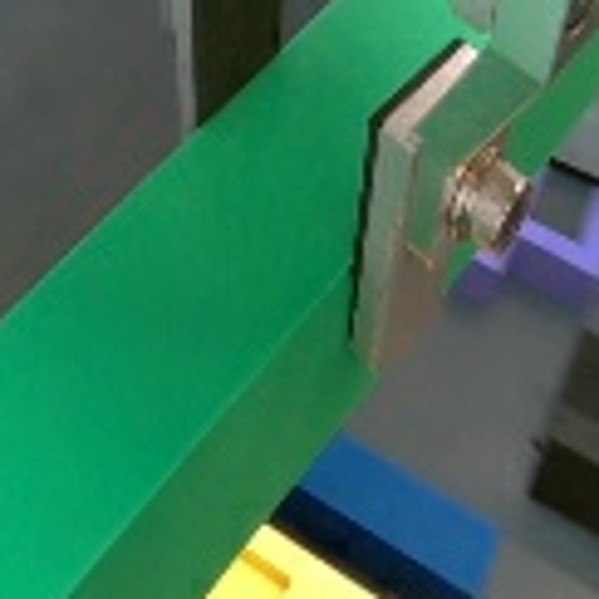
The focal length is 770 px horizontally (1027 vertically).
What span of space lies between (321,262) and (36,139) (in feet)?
1.279

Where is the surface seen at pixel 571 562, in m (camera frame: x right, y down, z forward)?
(0.162, 0.117, 0.457)

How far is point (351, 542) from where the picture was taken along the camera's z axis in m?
0.433

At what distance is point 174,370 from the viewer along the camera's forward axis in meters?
0.132

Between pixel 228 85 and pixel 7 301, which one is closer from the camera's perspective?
pixel 228 85

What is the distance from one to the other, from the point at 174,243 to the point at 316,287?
0.090ft

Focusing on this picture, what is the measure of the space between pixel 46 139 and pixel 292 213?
0.384m

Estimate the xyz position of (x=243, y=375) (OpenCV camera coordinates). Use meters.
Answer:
(-0.010, 0.010, 0.132)

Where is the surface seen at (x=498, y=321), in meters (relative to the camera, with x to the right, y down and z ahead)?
(0.139, 0.013, 0.549)

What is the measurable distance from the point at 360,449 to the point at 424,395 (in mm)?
85

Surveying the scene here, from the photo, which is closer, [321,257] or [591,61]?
[321,257]

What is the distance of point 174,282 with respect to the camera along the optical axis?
141 mm

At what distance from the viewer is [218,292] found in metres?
0.140

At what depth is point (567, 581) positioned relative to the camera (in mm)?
450

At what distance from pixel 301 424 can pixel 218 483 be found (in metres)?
0.025

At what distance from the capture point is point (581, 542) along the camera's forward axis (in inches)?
18.25

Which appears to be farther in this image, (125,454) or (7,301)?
(7,301)

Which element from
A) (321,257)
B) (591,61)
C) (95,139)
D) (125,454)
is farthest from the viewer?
(95,139)

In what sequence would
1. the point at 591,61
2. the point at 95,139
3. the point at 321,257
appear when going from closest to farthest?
the point at 321,257, the point at 591,61, the point at 95,139

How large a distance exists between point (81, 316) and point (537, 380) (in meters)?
0.439

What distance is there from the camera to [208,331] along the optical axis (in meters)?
0.136

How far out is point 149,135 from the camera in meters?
0.553

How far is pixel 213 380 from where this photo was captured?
0.430 ft
